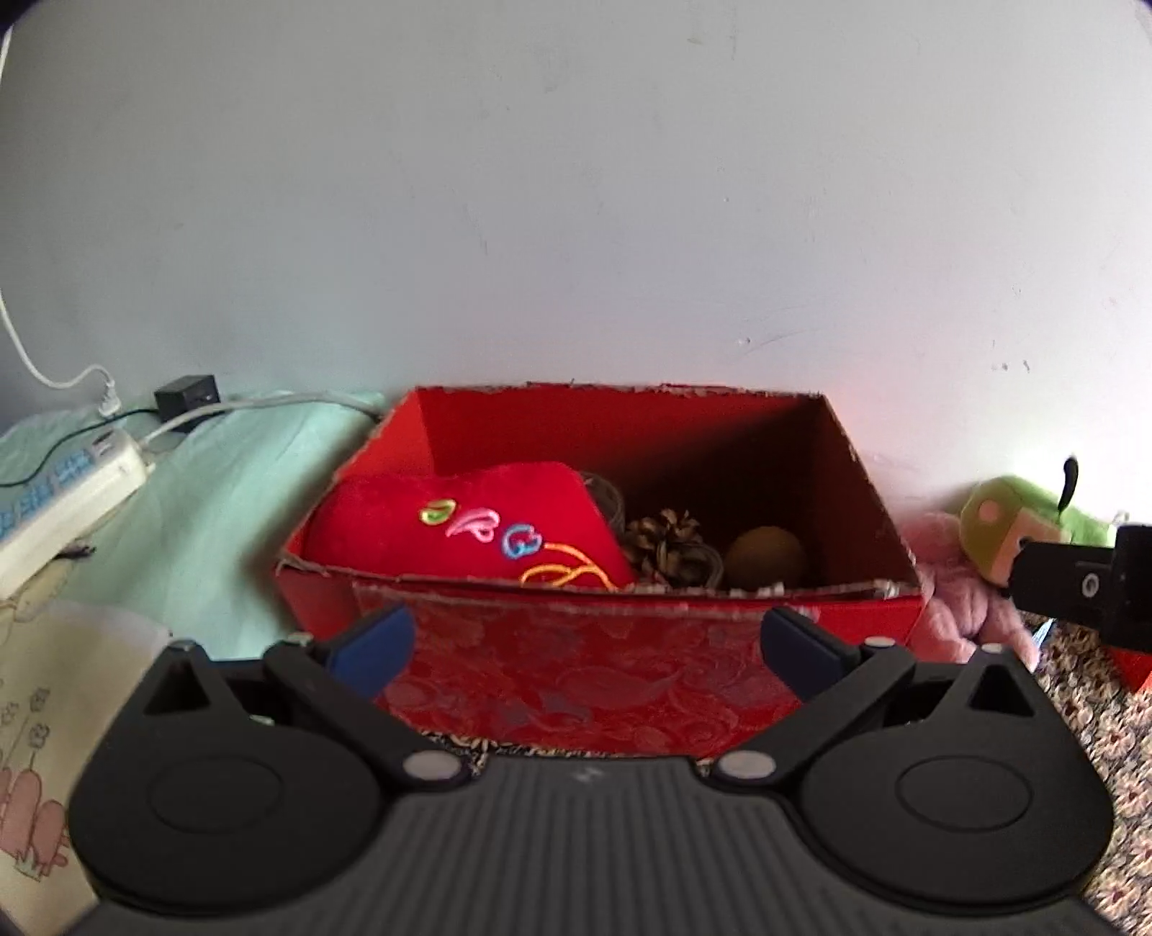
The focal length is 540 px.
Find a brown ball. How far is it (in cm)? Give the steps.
Pixel: (765, 557)
Opposite edges: (724, 560), (806, 555)
Apparent size = sqrt((806 - 724)**2 + (560 - 555)**2) = 82 px
Actual size ~ 5.4 cm
Depth = focal length * actual size / apparent size = 540 * 5.4 / 82 = 35.6 cm
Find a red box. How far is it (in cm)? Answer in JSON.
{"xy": [525, 664], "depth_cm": 23.0}
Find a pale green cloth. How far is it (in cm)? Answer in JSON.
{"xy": [186, 554], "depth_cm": 23.7}
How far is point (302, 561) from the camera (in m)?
0.23
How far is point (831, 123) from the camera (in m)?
0.25
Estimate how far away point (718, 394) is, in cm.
35.1
